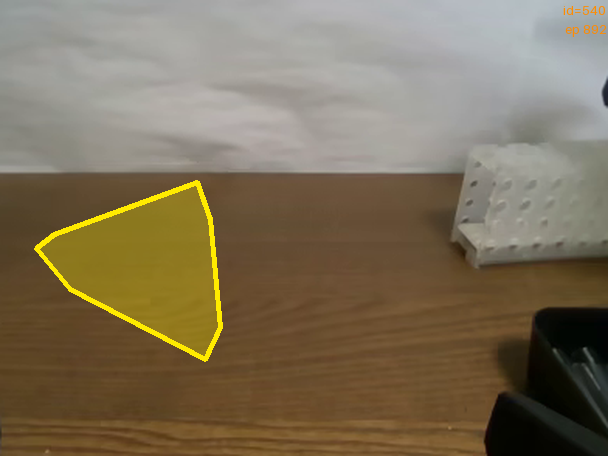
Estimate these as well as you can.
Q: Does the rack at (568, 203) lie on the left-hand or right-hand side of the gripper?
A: right
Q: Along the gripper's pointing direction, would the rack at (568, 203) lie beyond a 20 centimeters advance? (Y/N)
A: Y
